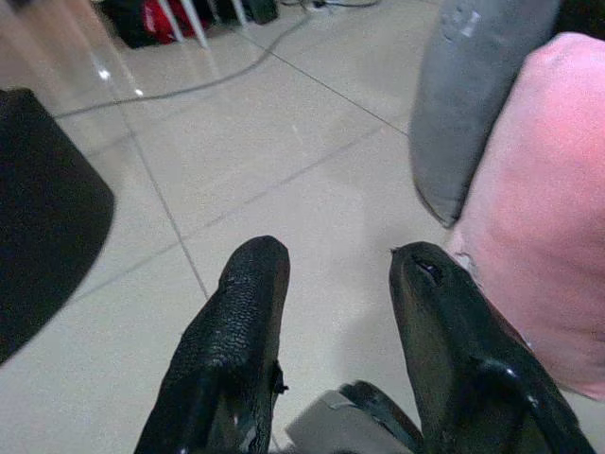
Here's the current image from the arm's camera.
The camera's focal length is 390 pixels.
[INFO] 3D distance between pixel x=340, y=221 and pixel x=82, y=182 (centimetres): 59
[INFO] pixel x=538, y=48–pixel x=211, y=190 distance (centimetres): 70
[INFO] depth at pixel x=340, y=221 (centimetres): 78
[INFO] distance between pixel x=532, y=190 and pixel x=466, y=146 (centimetres): 17
[INFO] pixel x=82, y=182 range from camera (centimetres): 87
[INFO] viewer distance to pixel x=211, y=190 (centimetres): 93
